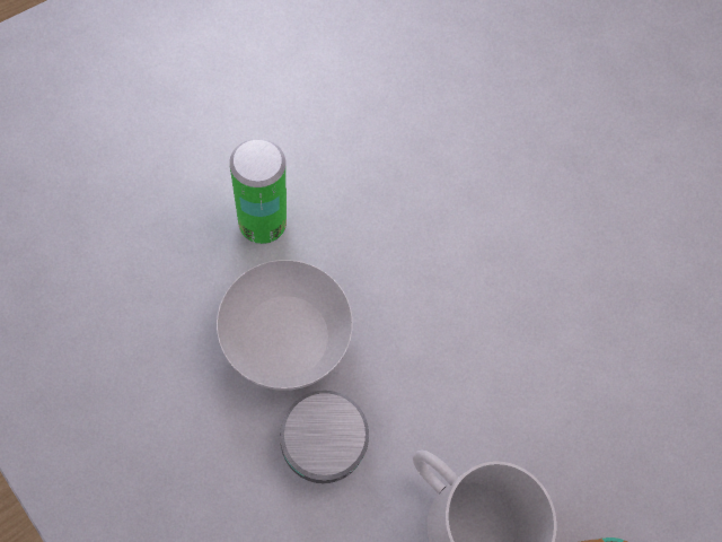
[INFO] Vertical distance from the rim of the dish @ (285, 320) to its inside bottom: 46 millimeters
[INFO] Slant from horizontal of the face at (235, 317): 54°
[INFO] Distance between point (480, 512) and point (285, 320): 273 millimeters
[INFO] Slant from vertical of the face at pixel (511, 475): 1°
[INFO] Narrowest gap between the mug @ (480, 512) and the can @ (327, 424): 45 millimeters
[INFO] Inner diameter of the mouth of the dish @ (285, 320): 131 millimeters
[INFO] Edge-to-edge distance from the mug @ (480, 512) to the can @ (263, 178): 273 millimeters
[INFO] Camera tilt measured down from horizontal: 67°
